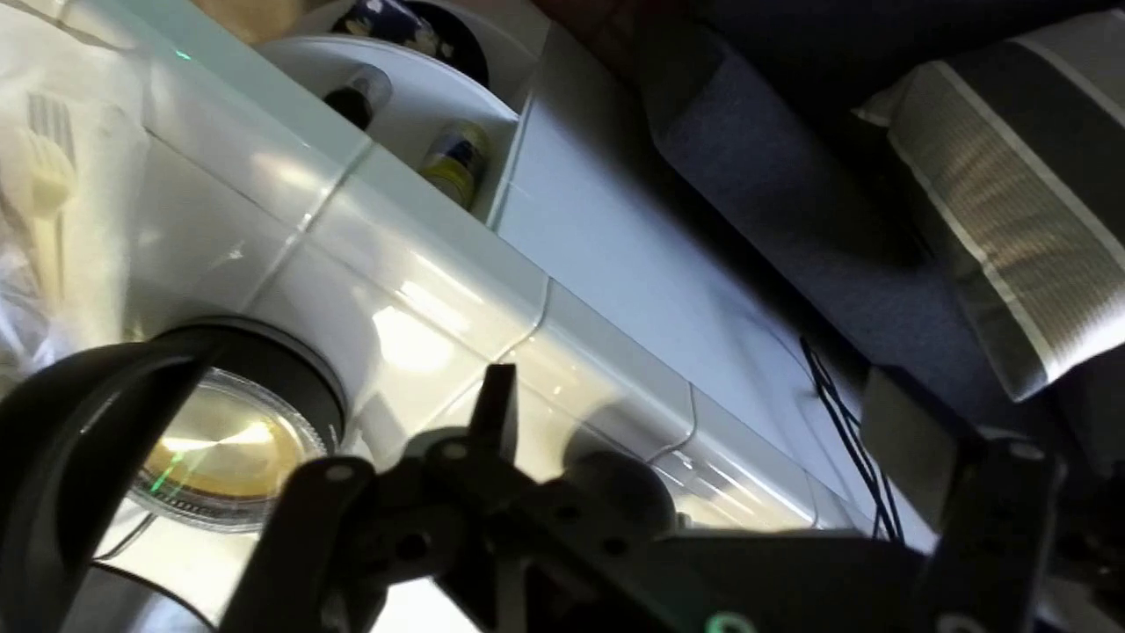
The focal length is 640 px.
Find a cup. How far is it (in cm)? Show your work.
Pixel: (627, 489)
Edges: (579, 454), (676, 519)
Apparent span = √((676 - 579)² + (519 - 454)²) = 117 px
Physical span ≈ 8.8 cm
Distance = focal length × physical span / apparent span = 640 × 8.8 / 117 = 48.1 cm
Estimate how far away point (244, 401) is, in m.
0.409
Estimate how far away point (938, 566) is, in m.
0.078
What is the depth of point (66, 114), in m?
0.364
